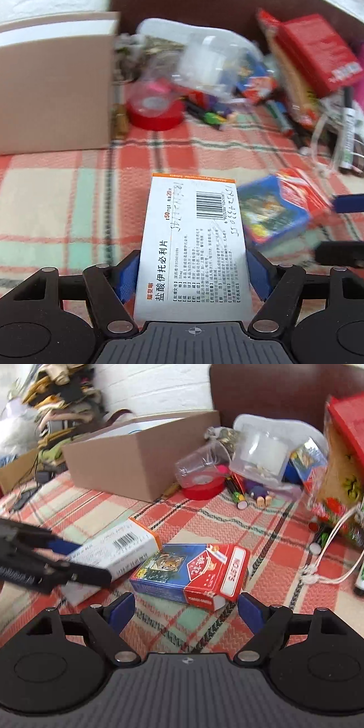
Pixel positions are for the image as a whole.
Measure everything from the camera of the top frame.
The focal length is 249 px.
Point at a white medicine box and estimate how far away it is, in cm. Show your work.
Position in the image: (192, 245)
Endpoints: (140, 248), (245, 248)
Size in pixels = 245 - 140 = 105 px
Physical size ~ 6.2 cm
Distance from the camera = focal length * physical size / size in pixels = 249 * 6.2 / 105 = 14.7 cm
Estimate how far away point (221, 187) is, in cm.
18.1
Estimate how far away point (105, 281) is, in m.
0.09
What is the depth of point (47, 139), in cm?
21.5
